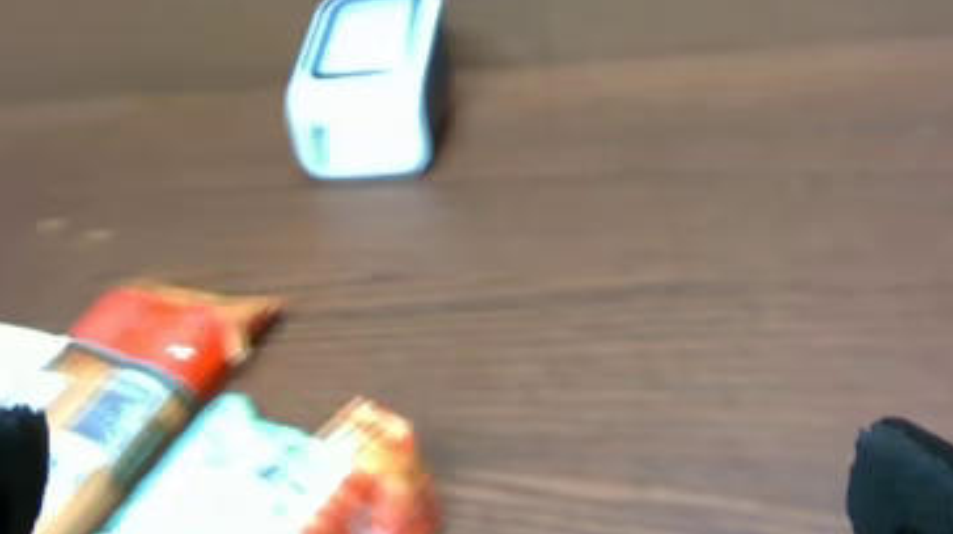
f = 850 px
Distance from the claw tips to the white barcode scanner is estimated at 0.446 m.
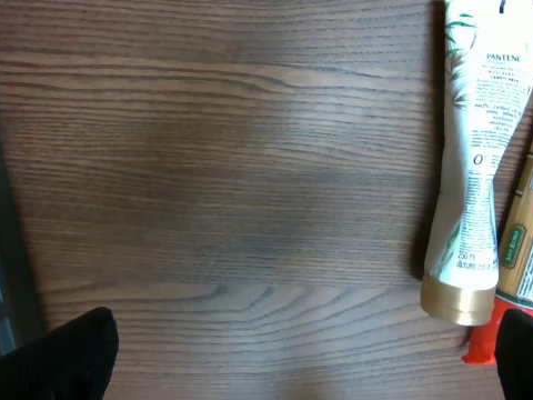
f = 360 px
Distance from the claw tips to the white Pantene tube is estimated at 0.222 m.
